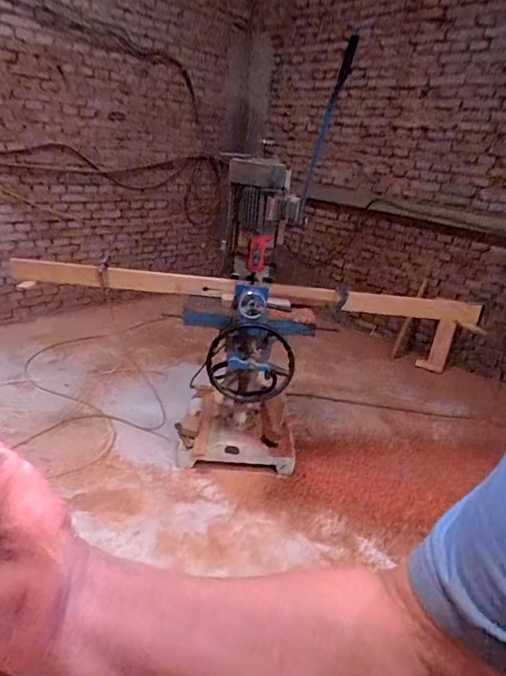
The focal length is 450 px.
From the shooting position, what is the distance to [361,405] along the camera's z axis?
8.548ft

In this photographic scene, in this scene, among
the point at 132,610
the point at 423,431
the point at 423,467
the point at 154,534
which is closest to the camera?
the point at 132,610

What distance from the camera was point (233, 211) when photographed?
169.0 centimetres

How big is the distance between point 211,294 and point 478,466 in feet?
5.072

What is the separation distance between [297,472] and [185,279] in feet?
3.088

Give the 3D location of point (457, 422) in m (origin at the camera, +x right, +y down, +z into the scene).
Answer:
(1.141, 0.471, 2.506)

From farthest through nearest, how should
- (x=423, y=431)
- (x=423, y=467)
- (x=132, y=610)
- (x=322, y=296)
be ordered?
(x=423, y=431) → (x=423, y=467) → (x=322, y=296) → (x=132, y=610)

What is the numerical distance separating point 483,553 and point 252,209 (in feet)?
5.161

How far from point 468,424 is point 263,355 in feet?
5.007

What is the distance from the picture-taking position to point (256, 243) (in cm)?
184.0

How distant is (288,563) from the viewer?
154.4cm

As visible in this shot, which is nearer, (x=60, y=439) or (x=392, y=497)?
(x=392, y=497)

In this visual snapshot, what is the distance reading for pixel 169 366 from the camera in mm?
2821

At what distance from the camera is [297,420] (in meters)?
2.321

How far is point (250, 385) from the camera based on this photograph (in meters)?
1.922

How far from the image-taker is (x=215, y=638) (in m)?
0.220

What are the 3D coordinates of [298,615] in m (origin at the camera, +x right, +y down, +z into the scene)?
(0.025, 0.154, 0.248)

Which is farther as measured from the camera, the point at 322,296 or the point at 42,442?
the point at 42,442

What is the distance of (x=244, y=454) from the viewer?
6.370 feet

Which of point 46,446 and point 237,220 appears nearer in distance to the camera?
point 237,220

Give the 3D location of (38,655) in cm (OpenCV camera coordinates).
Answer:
(-8.5, 12.5, 17.7)

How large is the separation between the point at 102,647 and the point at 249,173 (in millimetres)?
1549

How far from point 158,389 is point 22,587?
2.229 meters
